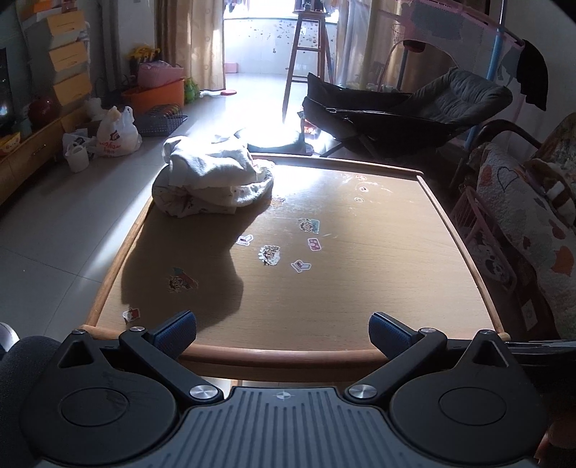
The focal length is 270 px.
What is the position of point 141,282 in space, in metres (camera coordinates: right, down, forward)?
(-0.170, 0.039, 0.289)

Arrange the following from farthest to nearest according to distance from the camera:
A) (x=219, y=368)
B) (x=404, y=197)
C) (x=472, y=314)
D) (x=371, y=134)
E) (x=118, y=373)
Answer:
(x=371, y=134), (x=404, y=197), (x=472, y=314), (x=219, y=368), (x=118, y=373)

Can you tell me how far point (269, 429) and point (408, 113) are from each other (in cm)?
133.1

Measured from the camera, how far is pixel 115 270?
0.29 m

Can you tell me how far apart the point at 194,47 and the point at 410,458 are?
10.504 feet

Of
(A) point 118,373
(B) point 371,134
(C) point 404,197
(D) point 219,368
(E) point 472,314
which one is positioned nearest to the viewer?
(A) point 118,373

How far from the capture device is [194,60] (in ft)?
7.38

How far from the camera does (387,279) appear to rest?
31.7cm

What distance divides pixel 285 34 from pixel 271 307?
169.45 inches

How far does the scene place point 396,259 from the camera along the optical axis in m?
0.34

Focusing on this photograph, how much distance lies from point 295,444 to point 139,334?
0.235 ft

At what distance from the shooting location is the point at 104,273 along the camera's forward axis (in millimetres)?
837

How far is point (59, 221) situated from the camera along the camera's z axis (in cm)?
100.6

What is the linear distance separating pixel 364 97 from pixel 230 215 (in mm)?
1050

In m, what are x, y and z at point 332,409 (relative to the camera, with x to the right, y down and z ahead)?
(0.011, 0.037, 0.054)

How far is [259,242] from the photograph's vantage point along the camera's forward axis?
0.35m

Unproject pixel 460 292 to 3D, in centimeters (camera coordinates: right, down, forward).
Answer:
(24.0, 5.8, 30.7)

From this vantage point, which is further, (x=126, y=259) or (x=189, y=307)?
(x=126, y=259)

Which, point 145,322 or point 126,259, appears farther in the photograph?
point 126,259

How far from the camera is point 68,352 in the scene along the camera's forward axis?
65 millimetres

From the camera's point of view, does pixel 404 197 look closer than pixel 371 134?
Yes

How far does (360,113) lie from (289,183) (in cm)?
48.6

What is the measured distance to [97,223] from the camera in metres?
1.01
